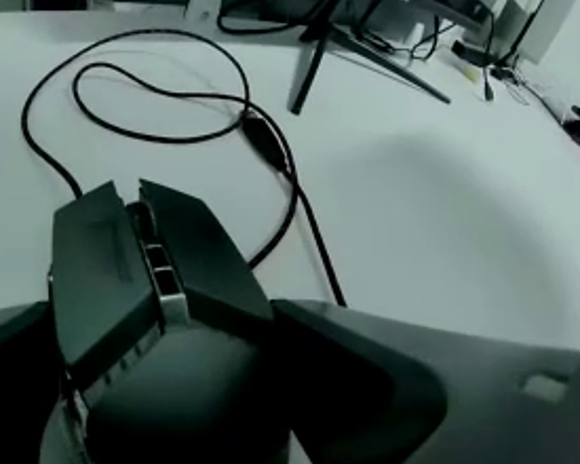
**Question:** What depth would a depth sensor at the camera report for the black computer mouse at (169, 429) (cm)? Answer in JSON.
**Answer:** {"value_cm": 8.1}

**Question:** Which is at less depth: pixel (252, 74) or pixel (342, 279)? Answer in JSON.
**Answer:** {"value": "pixel (342, 279)"}

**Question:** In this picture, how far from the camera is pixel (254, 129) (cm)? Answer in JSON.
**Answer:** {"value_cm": 21.1}

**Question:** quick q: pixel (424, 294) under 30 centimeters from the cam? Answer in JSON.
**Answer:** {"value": true}

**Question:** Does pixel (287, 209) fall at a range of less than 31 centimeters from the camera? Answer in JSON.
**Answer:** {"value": true}

